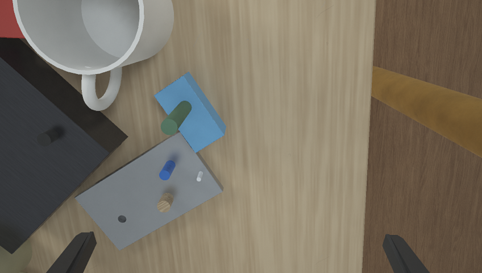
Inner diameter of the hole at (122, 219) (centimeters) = 0.9
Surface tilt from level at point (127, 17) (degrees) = 0
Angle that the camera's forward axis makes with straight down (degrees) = 17
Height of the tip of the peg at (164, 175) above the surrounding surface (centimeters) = 2.7
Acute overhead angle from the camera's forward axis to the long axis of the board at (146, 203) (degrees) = 54
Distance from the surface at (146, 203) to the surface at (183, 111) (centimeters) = 13.9
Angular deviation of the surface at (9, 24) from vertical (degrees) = 90
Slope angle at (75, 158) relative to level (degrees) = 0
